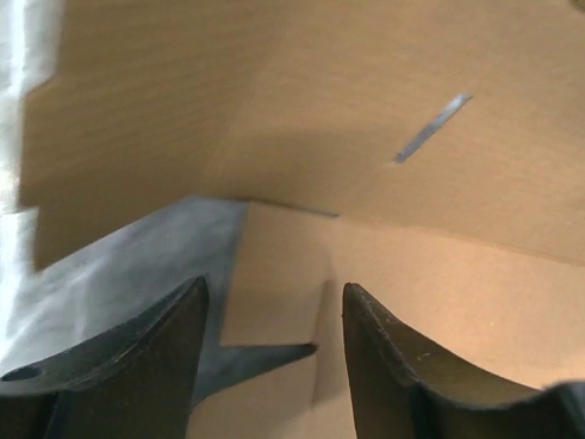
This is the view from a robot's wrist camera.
Question: Q: distance between point column 417, row 167 and the tilted panel at column 305, row 91 (inches)?
Answer: 2.0

Question: Q: distance between point column 73, row 282 and point column 256, row 328 (inches)?
Answer: 2.4

Question: Q: distance between point column 279, row 314 and point column 265, row 198 (inches)?
Answer: 1.6

Question: Q: distance between point column 19, row 221 and point column 279, row 376 (inches)?
Answer: 3.9

Question: How far is the tilted panel at column 305, row 91 from where the picture was taken (inches)?
Answer: 4.6

Question: Quick one: point column 19, row 221 or point column 256, row 328, which is farther out from the camera?
Answer: point column 256, row 328

